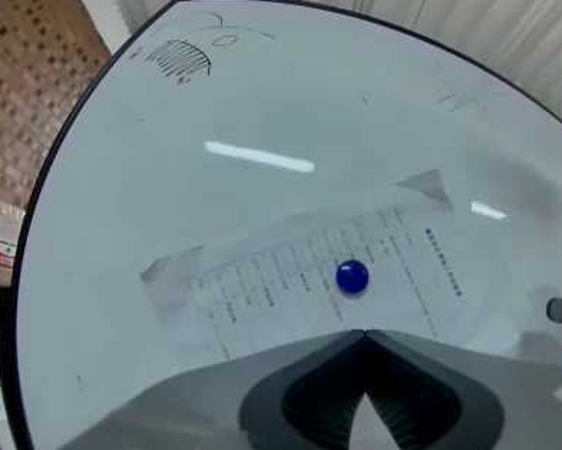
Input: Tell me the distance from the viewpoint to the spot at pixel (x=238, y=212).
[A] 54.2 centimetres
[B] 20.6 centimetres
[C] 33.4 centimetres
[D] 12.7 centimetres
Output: B
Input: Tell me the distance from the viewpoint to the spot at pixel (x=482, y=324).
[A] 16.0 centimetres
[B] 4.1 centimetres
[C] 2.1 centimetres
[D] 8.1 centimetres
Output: A
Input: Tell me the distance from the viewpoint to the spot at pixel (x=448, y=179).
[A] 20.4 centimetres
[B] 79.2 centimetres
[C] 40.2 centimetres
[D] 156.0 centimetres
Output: A
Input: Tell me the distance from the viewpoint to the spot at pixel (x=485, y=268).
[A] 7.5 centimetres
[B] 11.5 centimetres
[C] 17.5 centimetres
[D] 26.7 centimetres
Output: C
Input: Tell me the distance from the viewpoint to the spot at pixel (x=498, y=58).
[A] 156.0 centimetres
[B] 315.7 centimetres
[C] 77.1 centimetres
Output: C
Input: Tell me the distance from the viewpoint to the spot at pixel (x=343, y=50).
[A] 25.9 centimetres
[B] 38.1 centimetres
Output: A
